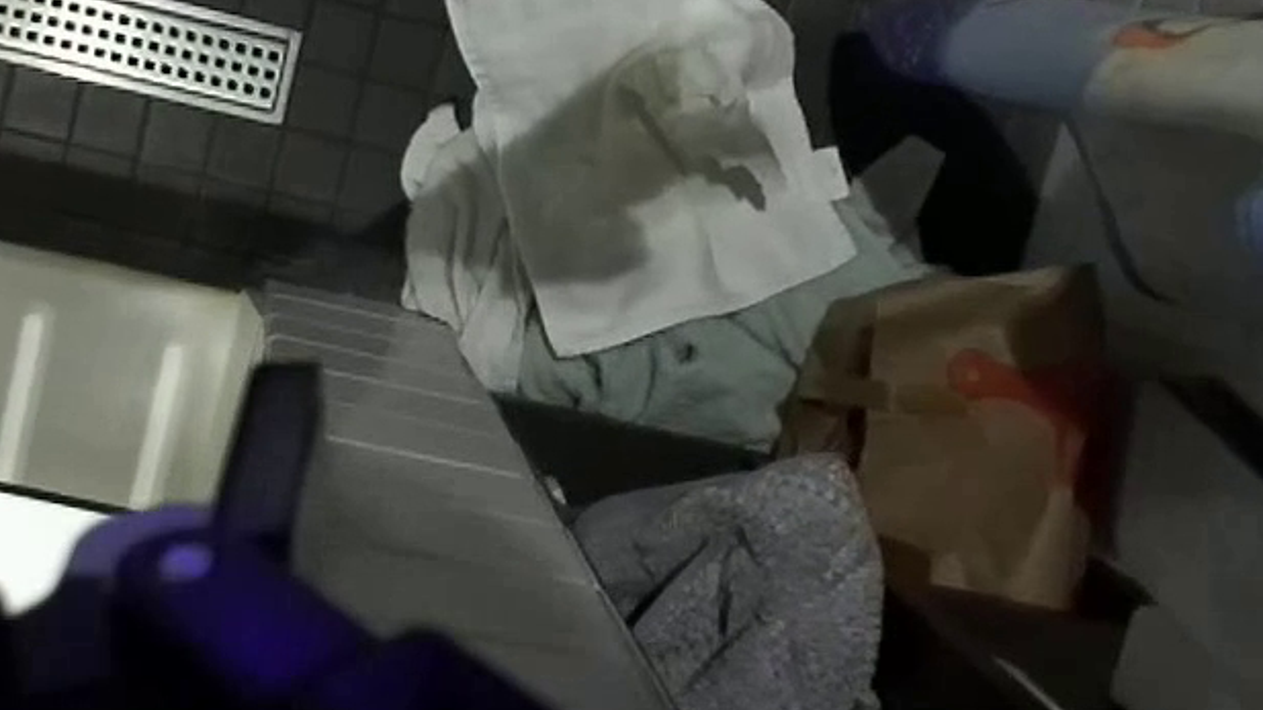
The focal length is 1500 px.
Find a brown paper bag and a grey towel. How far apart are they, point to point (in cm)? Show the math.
Brown paper bag: pixel (950, 391), depth ≈ 94.0 cm
Grey towel: pixel (731, 555), depth ≈ 77.5 cm
Difference across the image ≈ 18.2 cm
Depth difference = 94.0 - 77.5 = 16.5 cm
Straight-line distance = √(difference across the image² + depth difference²) = √(18.2² + 16.5²) = 24.6 cm
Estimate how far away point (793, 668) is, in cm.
75.7
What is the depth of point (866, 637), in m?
0.785
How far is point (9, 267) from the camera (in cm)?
112.1
